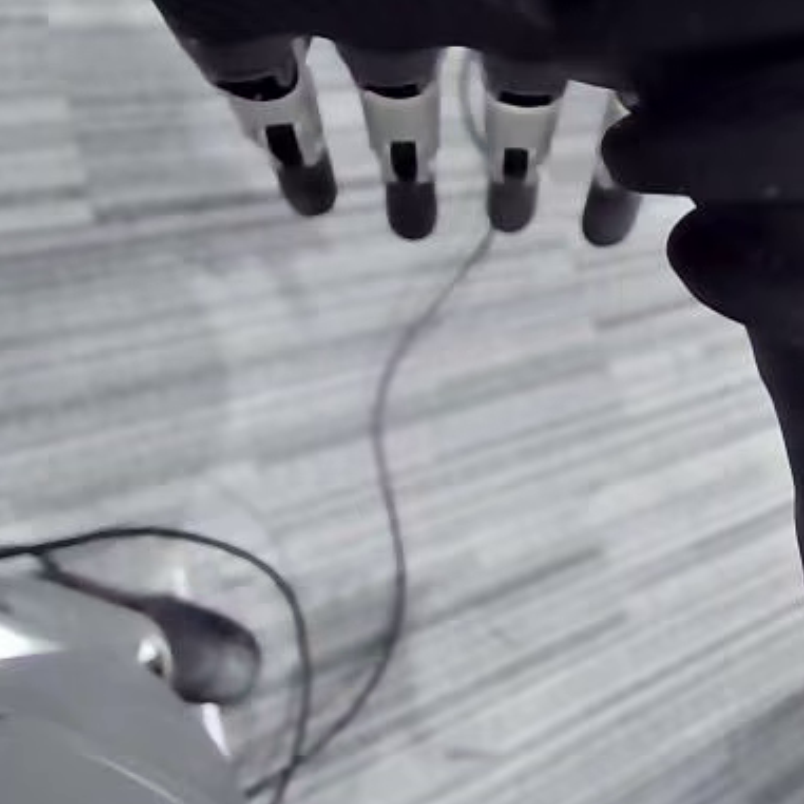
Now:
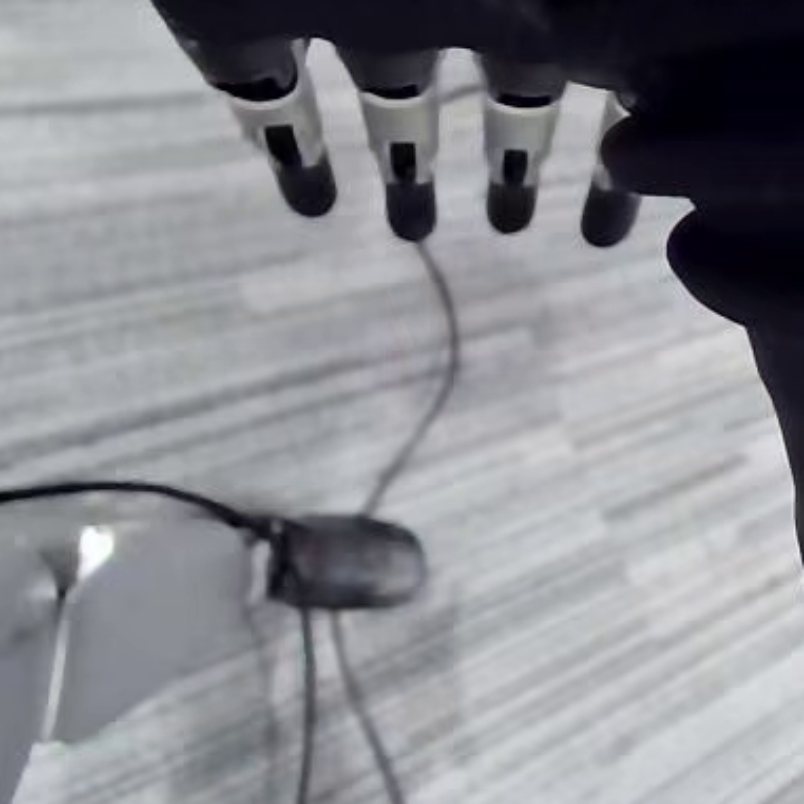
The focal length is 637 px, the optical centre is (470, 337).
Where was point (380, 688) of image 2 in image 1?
[413, 422]
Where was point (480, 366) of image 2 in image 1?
hidden
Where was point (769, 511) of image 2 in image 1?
[727, 336]
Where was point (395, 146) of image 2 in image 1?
on the gripper
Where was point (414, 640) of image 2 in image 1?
[440, 392]
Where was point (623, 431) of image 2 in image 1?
[614, 260]
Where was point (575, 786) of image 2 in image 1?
[556, 508]
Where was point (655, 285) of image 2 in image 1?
hidden
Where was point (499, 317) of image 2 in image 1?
hidden
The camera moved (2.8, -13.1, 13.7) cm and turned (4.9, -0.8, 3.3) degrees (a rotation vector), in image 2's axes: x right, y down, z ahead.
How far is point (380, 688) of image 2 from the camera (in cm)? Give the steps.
Same point in image 1: (413, 422)
Lens distortion: small
With the camera's turn undone = (413, 422) rotated by (-4.9, 0.8, -3.3) degrees = (428, 481)
Disparity in y = 481 − 688 = -207 px
Pixels from centre = 481 − 337 = 144 px
Depth = (focal length × move down − pixels from centre × move ahead) ÷ disparity = (637 × (-13.1) − 144 × 13.7) ÷ (-207) = (-8344.7 − 1972.8) ÷ (-207) = -10317.5 ÷ (-207) = 49.8 cm
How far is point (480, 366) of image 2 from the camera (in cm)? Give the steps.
Same point in image 1: hidden, so can't triangulate
Depth by eye ≈ 61.3 cm
